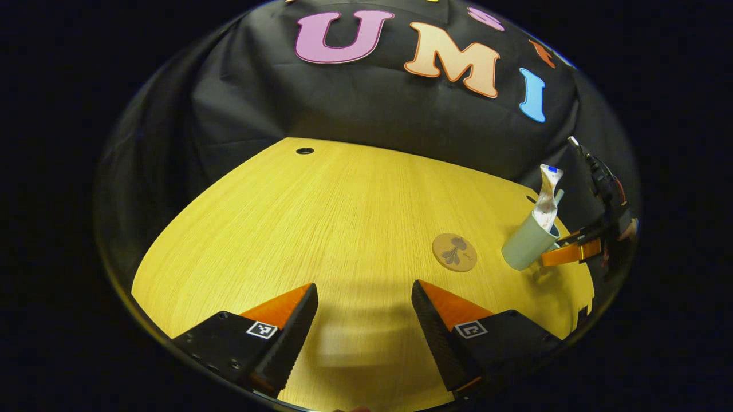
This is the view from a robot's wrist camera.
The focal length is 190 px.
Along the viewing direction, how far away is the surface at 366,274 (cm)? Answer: roughly 21.4 cm
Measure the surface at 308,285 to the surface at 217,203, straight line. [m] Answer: roughly 0.278 m
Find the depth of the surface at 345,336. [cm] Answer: roughly 14.5 cm
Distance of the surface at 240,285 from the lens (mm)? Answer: roughly 163 mm
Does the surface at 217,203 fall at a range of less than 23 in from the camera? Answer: yes
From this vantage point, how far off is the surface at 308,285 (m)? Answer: roughly 0.132 m
